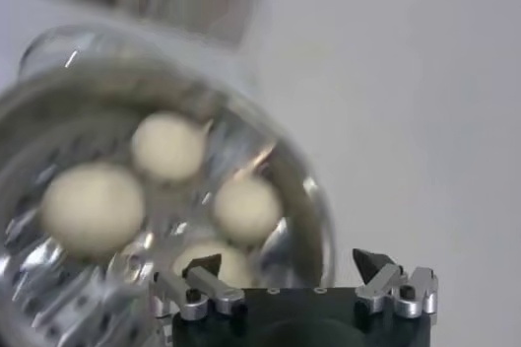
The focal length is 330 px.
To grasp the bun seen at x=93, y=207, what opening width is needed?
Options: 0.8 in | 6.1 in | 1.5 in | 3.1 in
3.1 in
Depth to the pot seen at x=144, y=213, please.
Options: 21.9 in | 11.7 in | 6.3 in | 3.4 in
11.7 in
